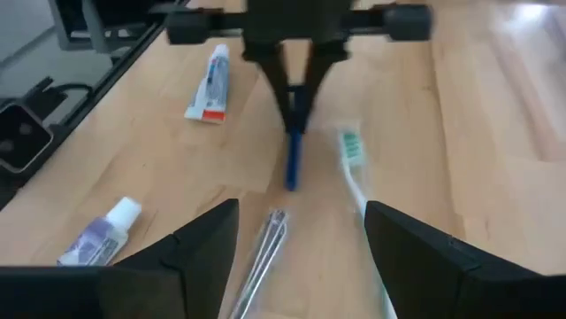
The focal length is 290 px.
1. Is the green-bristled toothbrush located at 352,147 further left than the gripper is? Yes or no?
no
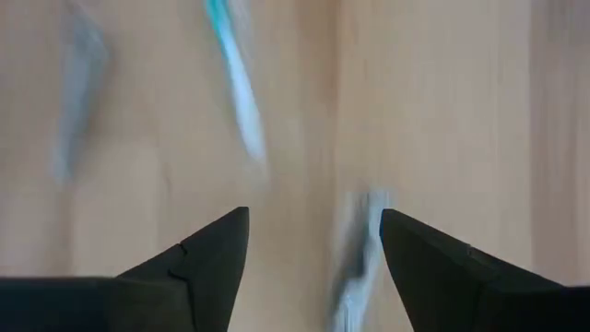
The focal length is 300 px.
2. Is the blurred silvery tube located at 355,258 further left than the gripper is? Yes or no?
no
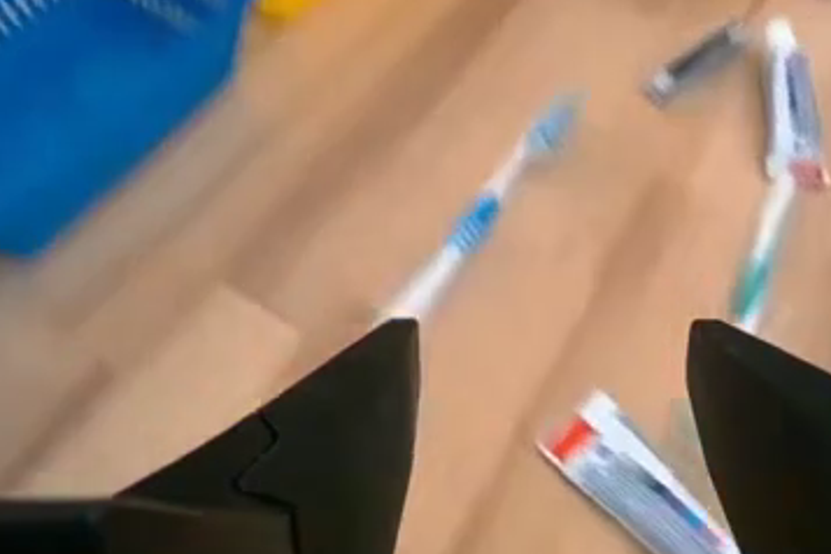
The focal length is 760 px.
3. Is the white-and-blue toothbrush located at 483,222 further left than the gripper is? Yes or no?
yes
